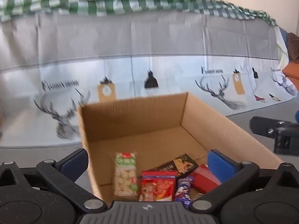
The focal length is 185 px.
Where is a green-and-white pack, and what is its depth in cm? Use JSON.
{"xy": [125, 173], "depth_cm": 31.0}
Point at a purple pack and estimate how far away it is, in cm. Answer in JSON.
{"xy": [184, 188], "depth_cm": 27.7}
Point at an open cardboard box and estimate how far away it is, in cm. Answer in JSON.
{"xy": [219, 124], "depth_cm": 38.2}
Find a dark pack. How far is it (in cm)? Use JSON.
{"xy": [183, 164], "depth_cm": 35.9}
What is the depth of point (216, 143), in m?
0.396
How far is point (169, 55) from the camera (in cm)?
68.5
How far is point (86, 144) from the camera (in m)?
0.257
